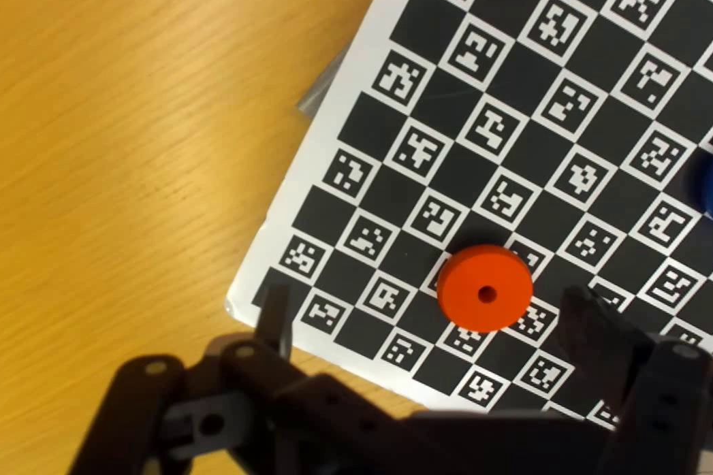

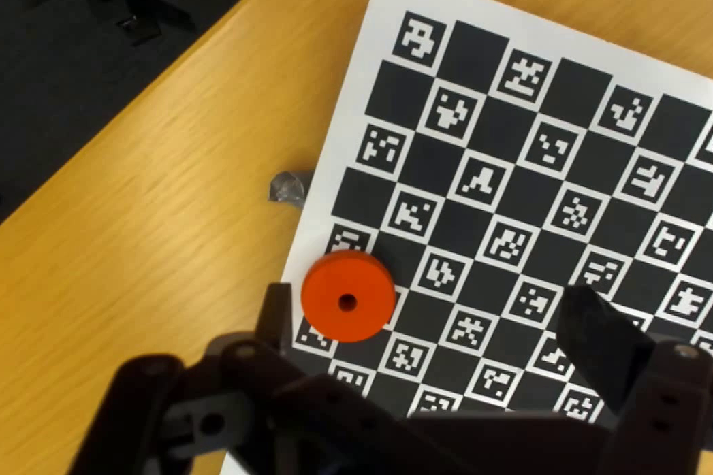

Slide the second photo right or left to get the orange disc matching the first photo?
Right

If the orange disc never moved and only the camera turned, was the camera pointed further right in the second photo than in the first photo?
Yes

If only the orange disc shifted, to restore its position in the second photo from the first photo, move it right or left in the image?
Left

